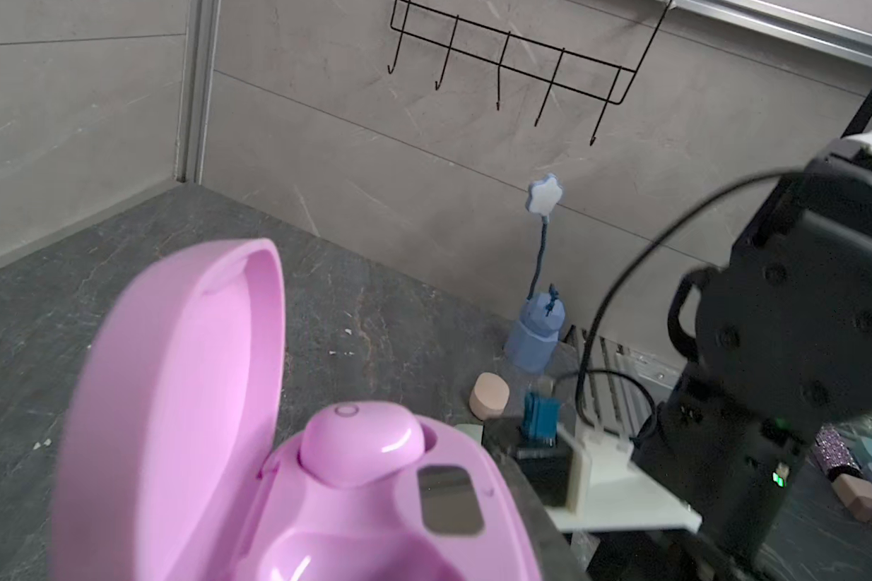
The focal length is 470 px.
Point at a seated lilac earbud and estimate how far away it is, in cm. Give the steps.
Location: (360, 440)
Opposite edges: (299, 455), (423, 430)
Apparent size = √((423 − 299)² + (455 − 430)²) = 126 px
True size ≈ 2.1 cm
Distance = focal length × true size ÷ apparent size = 470 × 2.1 ÷ 126 = 7.8 cm
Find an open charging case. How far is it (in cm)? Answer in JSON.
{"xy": [367, 555], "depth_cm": 6.2}
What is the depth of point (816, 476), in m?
0.633
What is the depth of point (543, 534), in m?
0.072
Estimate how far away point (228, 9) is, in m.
0.777
